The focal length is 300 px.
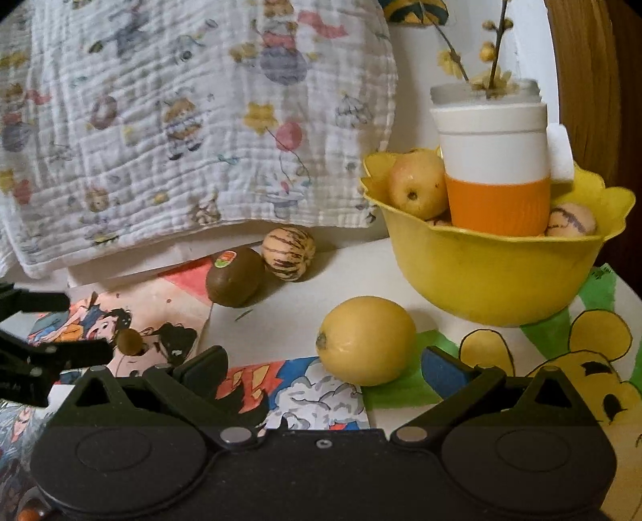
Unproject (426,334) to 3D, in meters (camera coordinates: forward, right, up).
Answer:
(0.210, 0.075, -0.043)

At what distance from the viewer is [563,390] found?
6.2 cm

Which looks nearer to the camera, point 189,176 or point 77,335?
point 189,176

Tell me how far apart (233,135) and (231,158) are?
0.071 feet

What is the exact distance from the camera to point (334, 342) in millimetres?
160

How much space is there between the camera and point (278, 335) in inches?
9.50

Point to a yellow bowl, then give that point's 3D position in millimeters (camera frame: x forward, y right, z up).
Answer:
(494, 277), at (149, 95, -1)

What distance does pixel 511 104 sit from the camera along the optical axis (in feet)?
0.404

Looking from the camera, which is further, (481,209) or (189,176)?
(189,176)

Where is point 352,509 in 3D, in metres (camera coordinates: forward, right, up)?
(0.037, 0.004, -0.037)

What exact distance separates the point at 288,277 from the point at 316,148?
123 mm

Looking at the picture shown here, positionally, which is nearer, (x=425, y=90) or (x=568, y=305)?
(x=568, y=305)

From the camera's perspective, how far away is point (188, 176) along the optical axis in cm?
25.0

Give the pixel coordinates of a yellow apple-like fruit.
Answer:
(417, 184)

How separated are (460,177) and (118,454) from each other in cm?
20.9

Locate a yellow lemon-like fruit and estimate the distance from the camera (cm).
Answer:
[366, 341], 15.5 cm

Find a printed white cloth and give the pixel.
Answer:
(181,120)

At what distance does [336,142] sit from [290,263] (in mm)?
118

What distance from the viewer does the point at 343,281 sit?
28.4 cm

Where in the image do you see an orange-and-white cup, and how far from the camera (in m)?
(496, 168), 0.149 m

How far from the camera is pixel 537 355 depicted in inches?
6.54

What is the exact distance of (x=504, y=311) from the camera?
0.169 m

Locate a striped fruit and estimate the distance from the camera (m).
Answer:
(572, 221), 0.152 m
